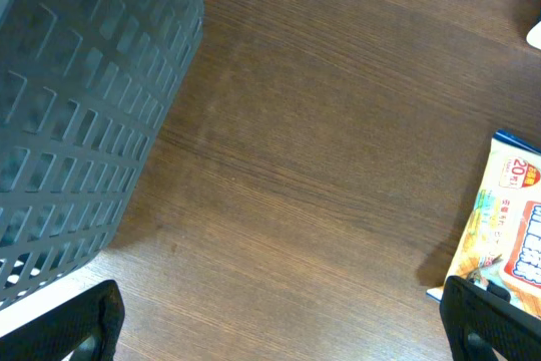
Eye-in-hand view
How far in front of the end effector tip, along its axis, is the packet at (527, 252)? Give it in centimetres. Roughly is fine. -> 22
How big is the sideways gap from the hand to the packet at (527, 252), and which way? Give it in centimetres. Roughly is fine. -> 27 right
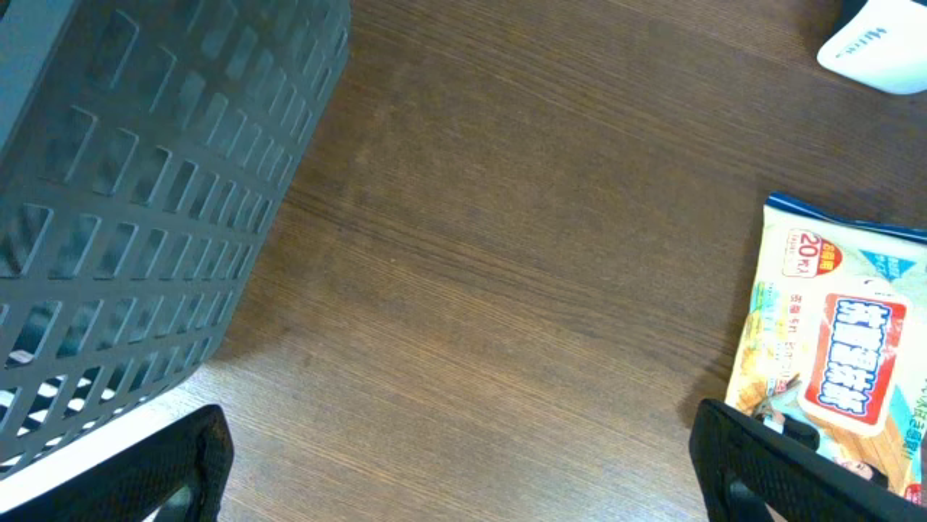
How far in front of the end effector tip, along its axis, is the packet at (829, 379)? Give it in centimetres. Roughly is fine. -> 21
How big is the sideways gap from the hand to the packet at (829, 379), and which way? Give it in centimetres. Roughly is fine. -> 28 right
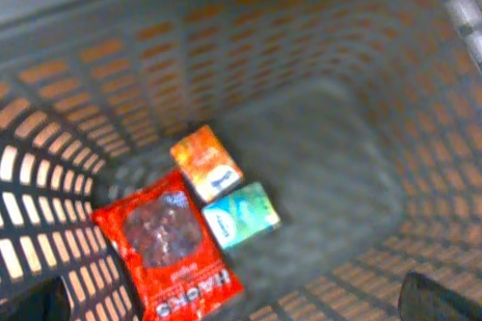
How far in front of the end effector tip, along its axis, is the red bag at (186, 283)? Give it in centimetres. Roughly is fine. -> 21
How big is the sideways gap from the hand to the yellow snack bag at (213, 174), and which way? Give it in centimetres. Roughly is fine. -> 3 left
